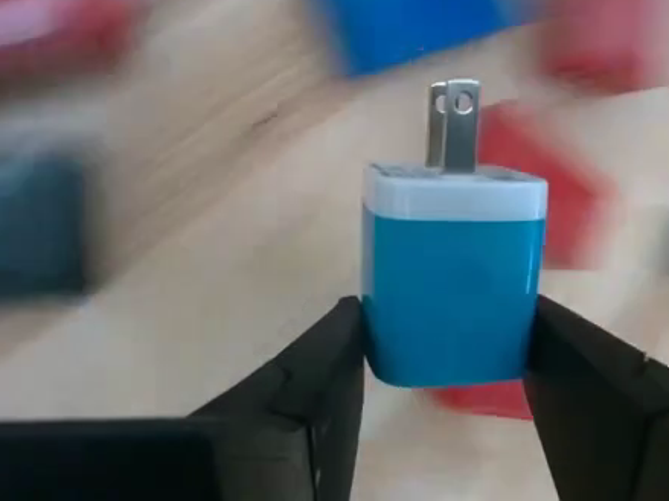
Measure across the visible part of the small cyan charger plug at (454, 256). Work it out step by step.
True size ≈ 5.5 cm
Opposite edges: (454, 79), (454, 386)
Size in the image = 386 - 79 = 307 px
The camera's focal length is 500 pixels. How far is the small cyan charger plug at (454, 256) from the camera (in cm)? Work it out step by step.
Depth = focal length * true size / size in the image = 500 * 5.5 / 307 = 9.0 cm
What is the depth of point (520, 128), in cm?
16.6
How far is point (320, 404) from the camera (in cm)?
6.3
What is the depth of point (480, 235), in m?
0.084
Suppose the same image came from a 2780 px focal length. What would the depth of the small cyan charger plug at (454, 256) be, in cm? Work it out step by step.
Depth = focal length * true size / size in the image = 2780 * 5.5 / 307 = 49.8 cm
